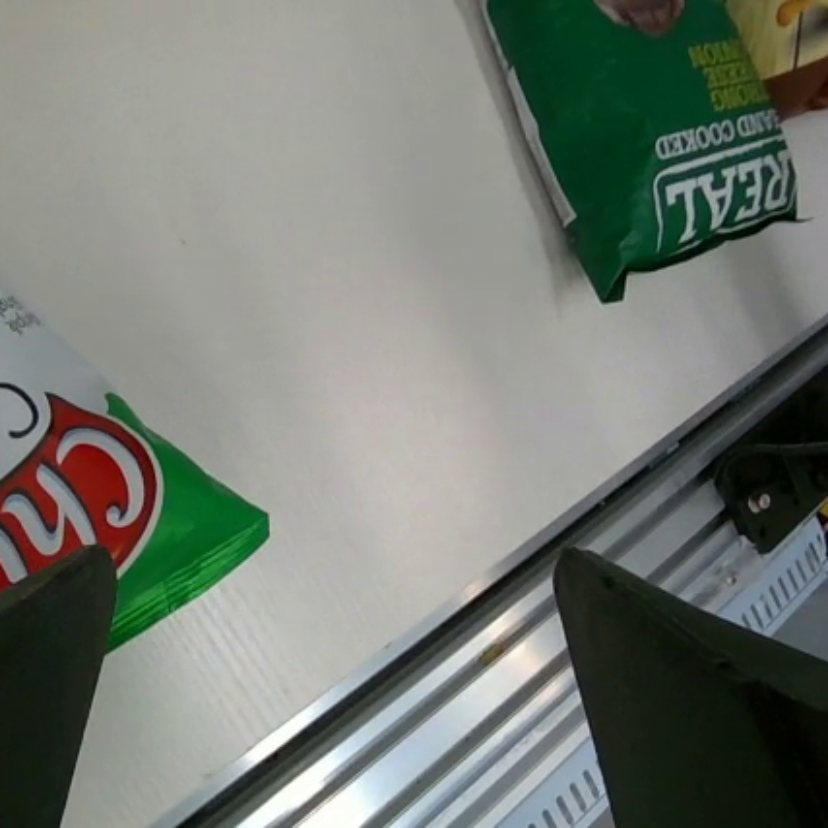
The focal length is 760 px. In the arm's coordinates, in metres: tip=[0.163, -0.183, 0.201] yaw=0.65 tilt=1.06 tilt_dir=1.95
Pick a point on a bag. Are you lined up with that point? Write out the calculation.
Bag: at (646, 115)
Where the gripper would land, going straight down: (175, 571)
Error right in the image ≈ 0.235 m
Error up in the image ≈ 0.241 m
Image right, in the arm's axes = (cos(yaw), sin(yaw)) = (cos(0.65), sin(0.65)) = (0.796, 0.605)
Image up, in the arm's axes = (-sin(yaw), cos(yaw)) = (-0.605, 0.796)
Move = error right · image right + error up · image up = 0.235 · (0.796, 0.605) + 0.241 · (-0.605, 0.796) = (0.041, 0.334) m
New position = tip + move = (0.163, -0.183) + (0.041, 0.334) = (0.204, 0.151) m
Distance to move = √(0.041² + 0.334²) = 0.337 m
Lined up (within 0.02 m)? 0.337 ≥ 0.02, so no
